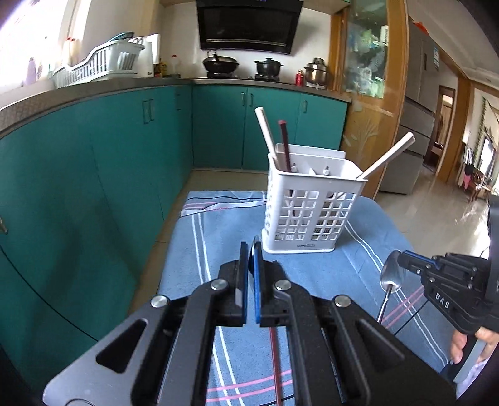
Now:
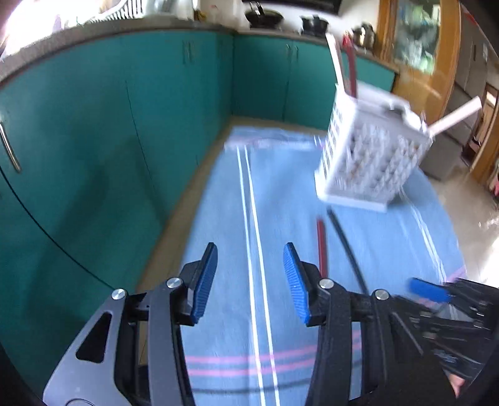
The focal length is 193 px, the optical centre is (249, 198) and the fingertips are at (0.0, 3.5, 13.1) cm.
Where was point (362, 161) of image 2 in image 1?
[299, 218]
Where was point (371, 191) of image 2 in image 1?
[313, 239]
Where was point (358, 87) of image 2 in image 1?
[290, 152]
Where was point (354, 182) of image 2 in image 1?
[295, 235]
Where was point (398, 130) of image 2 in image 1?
[329, 184]
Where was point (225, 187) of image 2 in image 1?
[183, 253]
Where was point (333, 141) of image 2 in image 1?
[269, 206]
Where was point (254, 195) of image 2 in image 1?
[208, 259]
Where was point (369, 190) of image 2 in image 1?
[310, 238]
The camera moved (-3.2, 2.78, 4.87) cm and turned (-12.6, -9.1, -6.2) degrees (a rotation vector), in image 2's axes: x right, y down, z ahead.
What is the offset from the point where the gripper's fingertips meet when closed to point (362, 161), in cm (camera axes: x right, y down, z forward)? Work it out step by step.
In image 1: (299, 218)
Lens distortion: too large to triangulate
Depth ≈ 21.8 cm
Right of the camera ≈ 14.8 cm
Down from the camera ≈ -4.8 cm
From the fingertips = (right, down, depth) - fingertips = (14.8, -4.8, 21.8) - (0.0, 3.5, 13.1) = (14.8, -8.3, 8.7) cm
Between the fingers? no
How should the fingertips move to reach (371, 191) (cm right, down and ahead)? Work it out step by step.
In image 1: (313, 239)
Lens distortion: too large to triangulate
Depth ≈ 25.1 cm
Right of the camera ≈ 18.6 cm
Down from the camera ≈ -1.0 cm
From the fingertips = (right, down, depth) - fingertips = (18.6, -1.0, 25.1) - (0.0, 3.5, 13.1) = (18.6, -4.5, 12.0) cm
Between the fingers? no
